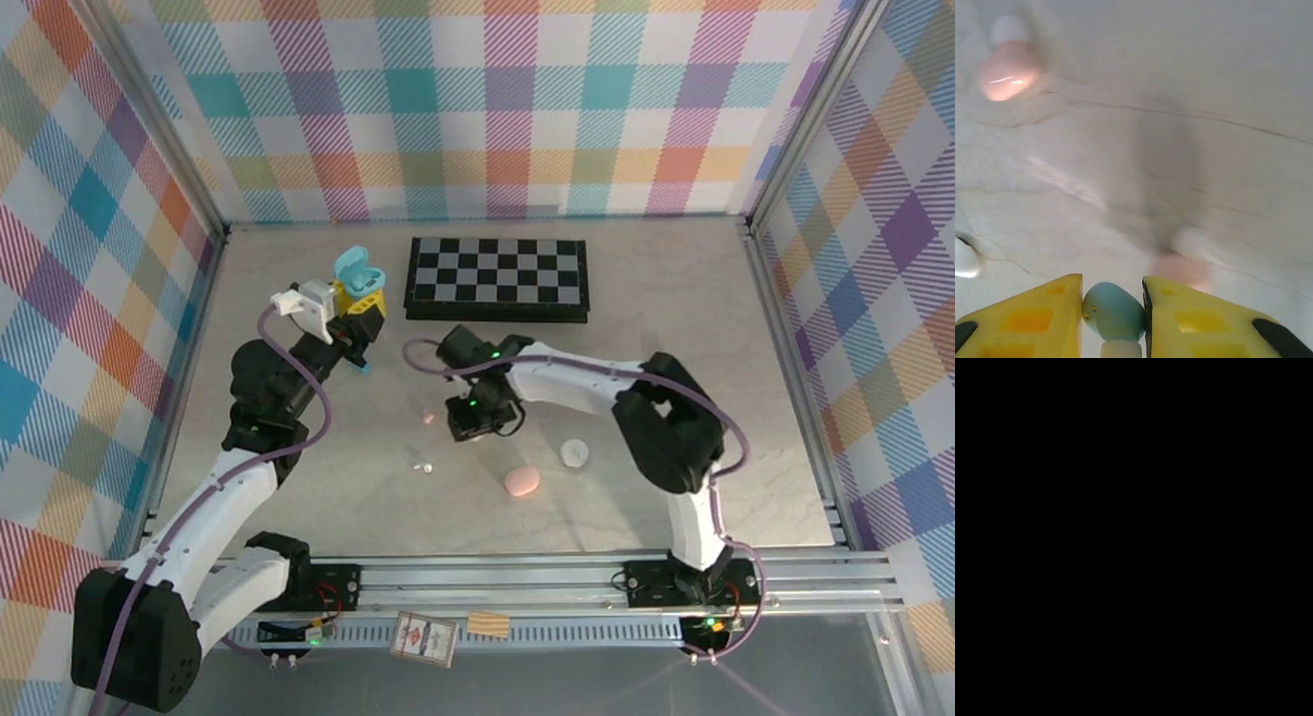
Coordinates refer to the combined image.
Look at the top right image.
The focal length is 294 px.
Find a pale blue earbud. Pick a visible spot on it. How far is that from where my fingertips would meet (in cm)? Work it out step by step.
Where the fingertips would meet: at (1113, 290), depth ~ 9.3 cm
Pale blue earbud: at (1112, 309), depth ~ 7.9 cm
Forward = object depth - fingertip depth = 7.9 - 9.3 = -1.4 cm
Right of the fingertips ~ 0.0 cm
Down from the fingertips ~ 0.0 cm
Total distance = sqrt(forward**2 + right**2 + down**2) = sqrt((-1.4)**2 + 0.0**2 + 0.0**2) = 1.4 cm
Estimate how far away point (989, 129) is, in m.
0.118
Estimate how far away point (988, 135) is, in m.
0.119
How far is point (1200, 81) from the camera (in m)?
0.091
